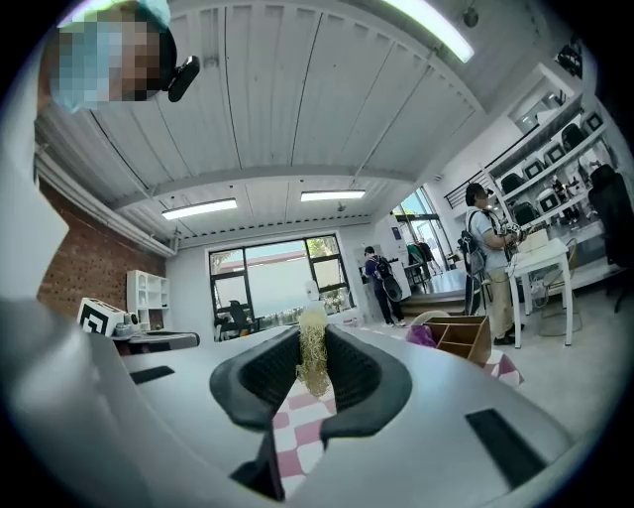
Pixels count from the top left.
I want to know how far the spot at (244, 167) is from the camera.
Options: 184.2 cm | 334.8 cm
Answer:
184.2 cm
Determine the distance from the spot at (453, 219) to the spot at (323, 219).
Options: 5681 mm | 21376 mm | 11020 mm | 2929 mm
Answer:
5681 mm
